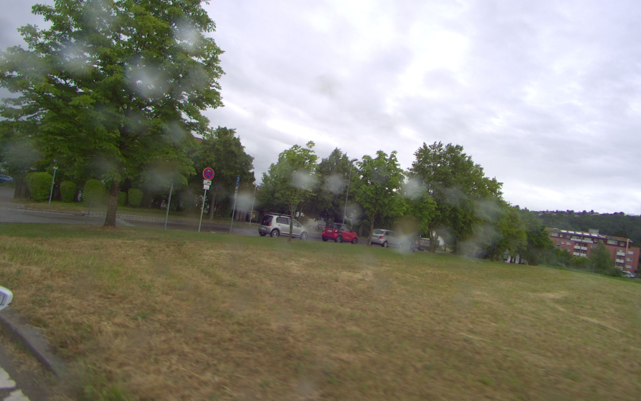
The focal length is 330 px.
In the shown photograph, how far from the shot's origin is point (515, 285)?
13.1 meters

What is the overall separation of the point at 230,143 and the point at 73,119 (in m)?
13.0

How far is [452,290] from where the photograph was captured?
9.52 meters

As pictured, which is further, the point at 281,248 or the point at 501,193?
the point at 501,193

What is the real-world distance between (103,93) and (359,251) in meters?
13.8

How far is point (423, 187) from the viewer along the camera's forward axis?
28128 mm

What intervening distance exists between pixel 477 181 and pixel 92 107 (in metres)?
32.1

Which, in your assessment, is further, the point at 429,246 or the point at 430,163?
the point at 429,246

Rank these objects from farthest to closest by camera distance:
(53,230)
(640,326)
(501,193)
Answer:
(501,193), (53,230), (640,326)

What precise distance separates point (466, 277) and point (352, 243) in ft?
40.9

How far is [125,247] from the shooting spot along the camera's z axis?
854 centimetres

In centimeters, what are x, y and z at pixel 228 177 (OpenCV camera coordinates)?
(-688, -228, 2436)

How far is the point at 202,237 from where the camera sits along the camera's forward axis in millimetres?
13507

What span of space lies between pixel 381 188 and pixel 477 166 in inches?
635

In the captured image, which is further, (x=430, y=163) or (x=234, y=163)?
(x=430, y=163)

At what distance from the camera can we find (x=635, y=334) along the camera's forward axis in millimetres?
7071

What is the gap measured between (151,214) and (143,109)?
1720 cm

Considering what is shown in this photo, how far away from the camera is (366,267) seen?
11.4 metres

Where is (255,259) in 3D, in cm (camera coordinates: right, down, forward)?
(-191, 137, 950)

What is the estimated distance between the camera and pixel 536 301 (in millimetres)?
9719

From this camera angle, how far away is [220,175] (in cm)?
2484

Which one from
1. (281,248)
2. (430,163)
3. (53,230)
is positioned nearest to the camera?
(53,230)

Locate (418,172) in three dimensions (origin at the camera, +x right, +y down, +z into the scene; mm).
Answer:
(9125, -3338, 31233)
